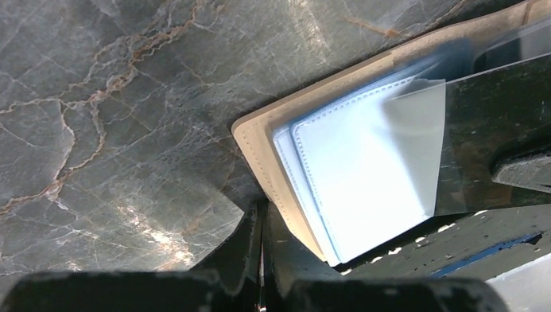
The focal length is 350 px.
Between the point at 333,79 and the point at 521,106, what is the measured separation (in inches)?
2.58

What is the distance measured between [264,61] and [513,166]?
0.100 m

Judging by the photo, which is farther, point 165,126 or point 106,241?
point 106,241

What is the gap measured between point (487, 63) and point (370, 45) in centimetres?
4.5

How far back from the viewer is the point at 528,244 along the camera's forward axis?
0.819 ft

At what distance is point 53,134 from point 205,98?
0.153 feet

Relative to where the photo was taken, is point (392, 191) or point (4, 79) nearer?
point (4, 79)

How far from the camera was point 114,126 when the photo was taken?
10.5cm

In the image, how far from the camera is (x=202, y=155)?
122 mm

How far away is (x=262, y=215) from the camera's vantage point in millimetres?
125

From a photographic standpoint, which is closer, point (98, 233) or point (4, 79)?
point (4, 79)

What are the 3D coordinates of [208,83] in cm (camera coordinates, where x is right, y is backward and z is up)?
(-2.0, -10.5, 2.2)

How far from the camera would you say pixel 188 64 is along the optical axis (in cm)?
9.9

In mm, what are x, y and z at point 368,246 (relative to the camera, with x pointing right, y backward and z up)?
(46, -170, -45)

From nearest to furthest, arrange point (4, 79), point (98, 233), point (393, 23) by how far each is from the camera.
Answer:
point (4, 79) < point (393, 23) < point (98, 233)

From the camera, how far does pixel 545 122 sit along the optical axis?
0.399 ft

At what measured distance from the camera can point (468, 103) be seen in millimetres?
120

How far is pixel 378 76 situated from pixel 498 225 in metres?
0.172

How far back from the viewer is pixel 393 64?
116mm

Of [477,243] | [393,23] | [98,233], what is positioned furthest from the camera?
[477,243]

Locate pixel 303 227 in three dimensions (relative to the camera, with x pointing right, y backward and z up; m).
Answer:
(0.012, -0.151, -0.031)

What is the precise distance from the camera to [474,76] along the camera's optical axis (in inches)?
4.47

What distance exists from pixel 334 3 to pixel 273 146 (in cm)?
5.0
